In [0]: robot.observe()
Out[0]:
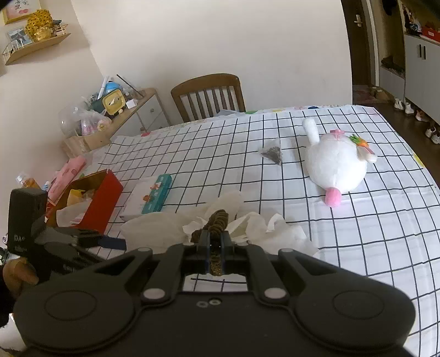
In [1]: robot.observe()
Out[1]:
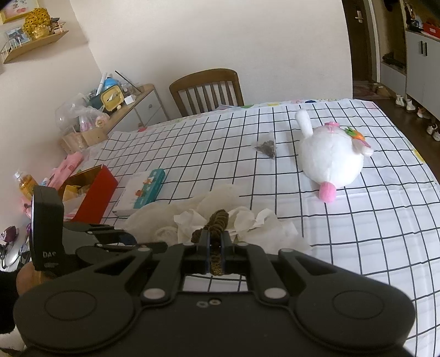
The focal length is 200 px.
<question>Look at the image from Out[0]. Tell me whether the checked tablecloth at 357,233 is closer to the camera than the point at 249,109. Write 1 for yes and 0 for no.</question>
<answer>1</answer>
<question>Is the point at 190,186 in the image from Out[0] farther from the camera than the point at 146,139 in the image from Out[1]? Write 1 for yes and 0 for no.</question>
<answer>0</answer>
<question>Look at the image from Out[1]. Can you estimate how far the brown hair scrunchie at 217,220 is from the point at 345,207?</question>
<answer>20.9 centimeters</answer>
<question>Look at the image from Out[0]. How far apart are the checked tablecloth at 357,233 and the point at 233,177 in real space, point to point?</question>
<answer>25.0 centimeters</answer>
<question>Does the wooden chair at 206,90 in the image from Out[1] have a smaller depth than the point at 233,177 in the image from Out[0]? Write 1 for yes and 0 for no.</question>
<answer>0</answer>
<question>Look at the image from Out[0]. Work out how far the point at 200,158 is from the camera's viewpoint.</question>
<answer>48.2 centimeters</answer>
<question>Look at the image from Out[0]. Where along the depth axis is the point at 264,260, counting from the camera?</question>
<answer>8.1 centimeters</answer>
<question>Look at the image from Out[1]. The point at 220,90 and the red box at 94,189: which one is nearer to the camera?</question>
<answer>the red box at 94,189</answer>
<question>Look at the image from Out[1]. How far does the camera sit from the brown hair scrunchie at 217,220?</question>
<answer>15.9 centimeters</answer>
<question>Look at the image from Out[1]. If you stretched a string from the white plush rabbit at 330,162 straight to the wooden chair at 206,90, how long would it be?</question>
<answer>108.4 centimeters</answer>
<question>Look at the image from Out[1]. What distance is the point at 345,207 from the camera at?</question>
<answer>25.4 centimeters</answer>
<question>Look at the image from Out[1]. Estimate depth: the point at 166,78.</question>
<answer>117.3 centimeters</answer>
